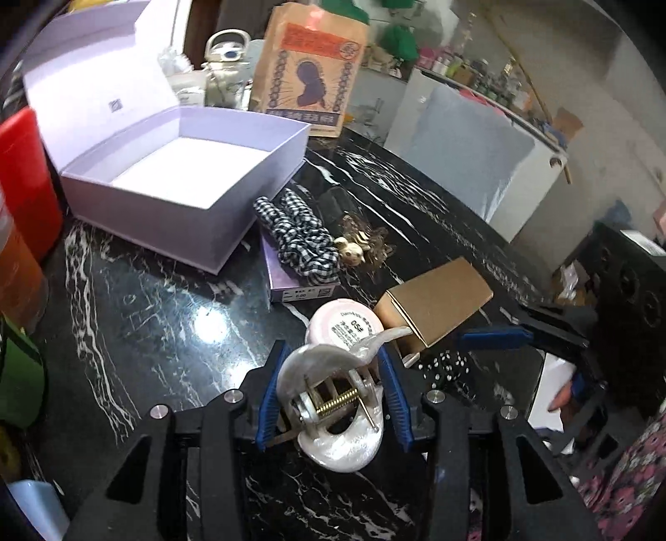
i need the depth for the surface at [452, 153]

The depth of the surface at [452, 153] is 76.3 centimeters.

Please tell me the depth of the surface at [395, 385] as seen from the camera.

Looking through the camera, the surface at [395, 385] is about 8.3 centimeters away.

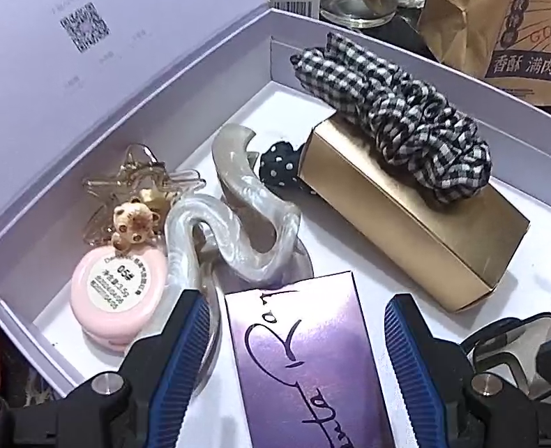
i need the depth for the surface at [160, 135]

The depth of the surface at [160, 135] is 20.8 centimeters.

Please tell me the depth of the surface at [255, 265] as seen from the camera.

Looking through the camera, the surface at [255, 265] is about 16.3 centimeters away.

